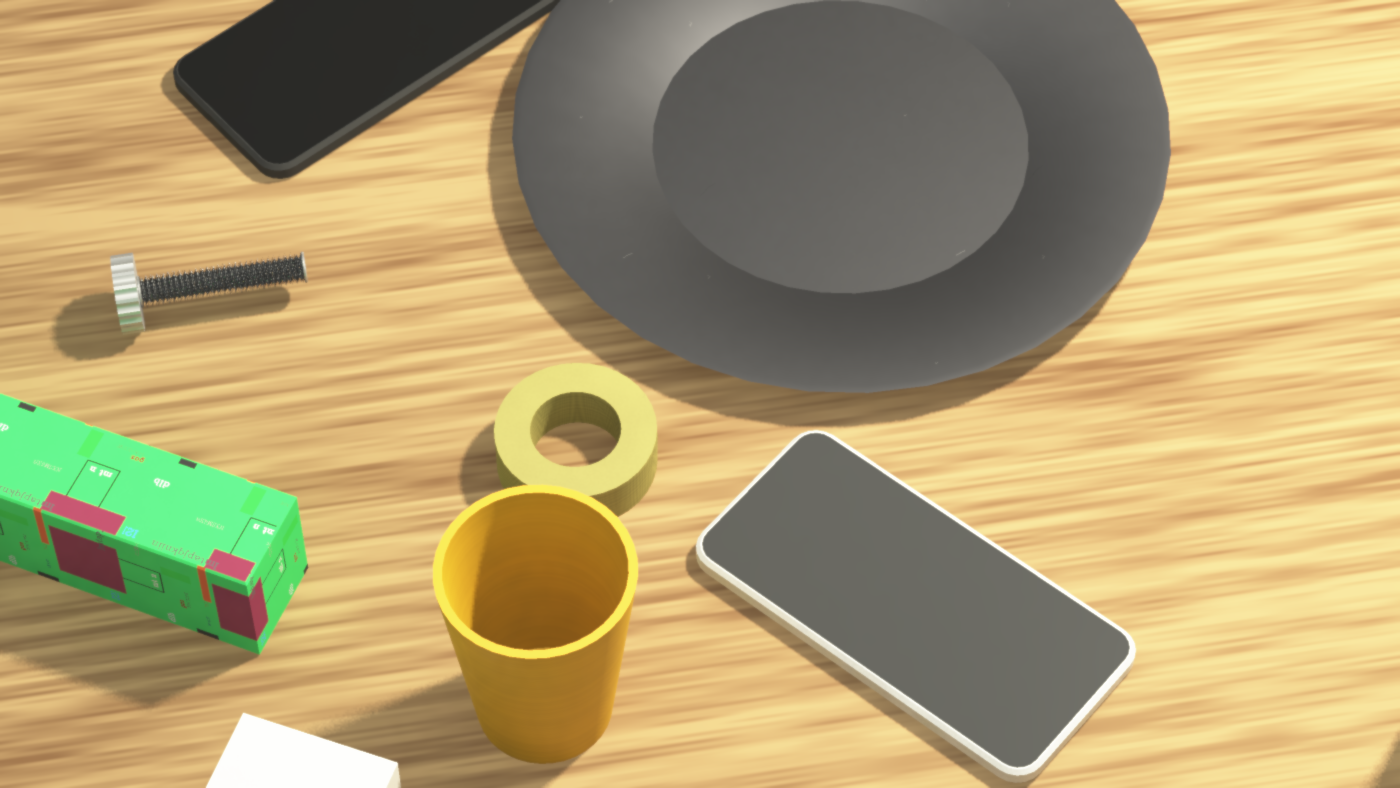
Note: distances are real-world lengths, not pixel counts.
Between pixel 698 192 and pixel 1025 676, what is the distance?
0.238 meters

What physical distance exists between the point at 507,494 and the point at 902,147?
0.263m

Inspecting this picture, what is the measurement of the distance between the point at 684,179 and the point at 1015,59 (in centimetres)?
13.8

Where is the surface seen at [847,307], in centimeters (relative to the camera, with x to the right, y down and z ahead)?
(5.3, -3.1, 133.9)

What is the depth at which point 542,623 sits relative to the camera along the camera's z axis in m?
1.250

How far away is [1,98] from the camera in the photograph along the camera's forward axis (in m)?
1.405

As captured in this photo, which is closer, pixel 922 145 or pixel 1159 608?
pixel 1159 608

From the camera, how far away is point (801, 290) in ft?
4.419

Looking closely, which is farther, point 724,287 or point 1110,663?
point 724,287

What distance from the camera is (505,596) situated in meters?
1.234

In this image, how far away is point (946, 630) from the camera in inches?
49.56

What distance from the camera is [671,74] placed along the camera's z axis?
1.406 m

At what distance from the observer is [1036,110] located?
4.572 feet

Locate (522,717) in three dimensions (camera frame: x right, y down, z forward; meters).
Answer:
(-0.058, 0.105, 1.206)

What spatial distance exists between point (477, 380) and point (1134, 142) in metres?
0.261

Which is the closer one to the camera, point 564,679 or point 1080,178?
point 564,679

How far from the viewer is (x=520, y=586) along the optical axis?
1.234 m
